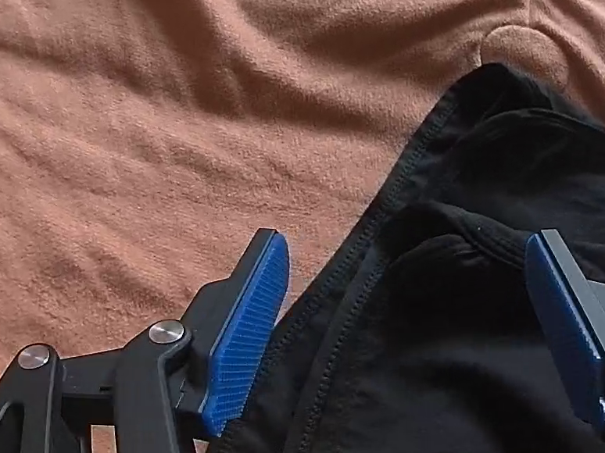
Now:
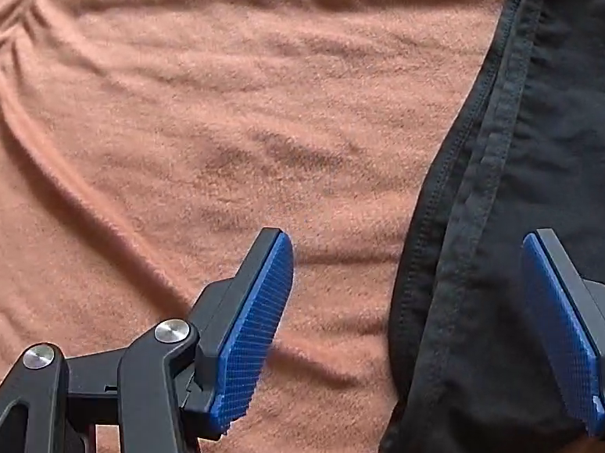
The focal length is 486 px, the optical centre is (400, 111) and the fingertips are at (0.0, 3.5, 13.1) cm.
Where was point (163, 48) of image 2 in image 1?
[32, 115]
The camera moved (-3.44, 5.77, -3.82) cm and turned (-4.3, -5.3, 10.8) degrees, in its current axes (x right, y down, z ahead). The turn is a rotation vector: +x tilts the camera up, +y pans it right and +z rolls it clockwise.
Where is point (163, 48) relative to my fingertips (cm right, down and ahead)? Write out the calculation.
In image 1: (32, 115)
Lens distortion: too large to triangulate
Estimated depth: about 25.5 cm
Right of the camera: about -13.7 cm
Down from the camera: about -3.7 cm
Offset = (right, down, depth) - fingertips = (-13.7, -3.7, 25.5) - (0.0, 3.5, 13.1) = (-13.7, -7.2, 12.4) cm
Would closing now pinch that exact spot? no
